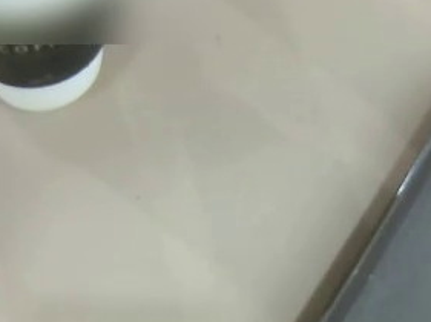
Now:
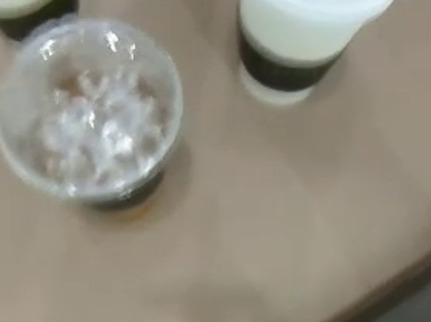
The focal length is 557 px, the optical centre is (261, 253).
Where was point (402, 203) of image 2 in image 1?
[287, 176]
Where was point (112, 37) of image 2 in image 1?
out of view
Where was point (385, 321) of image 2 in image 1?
out of view
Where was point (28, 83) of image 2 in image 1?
out of view
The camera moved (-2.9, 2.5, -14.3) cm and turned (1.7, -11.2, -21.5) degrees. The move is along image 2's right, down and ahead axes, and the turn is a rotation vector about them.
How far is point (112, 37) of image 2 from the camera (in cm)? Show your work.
In image 1: out of view, so can't triangulate
Depth by eye ≈ 23.9 cm
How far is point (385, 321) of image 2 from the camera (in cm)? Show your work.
In image 1: out of view, so can't triangulate
Depth by eye ≈ 39.5 cm
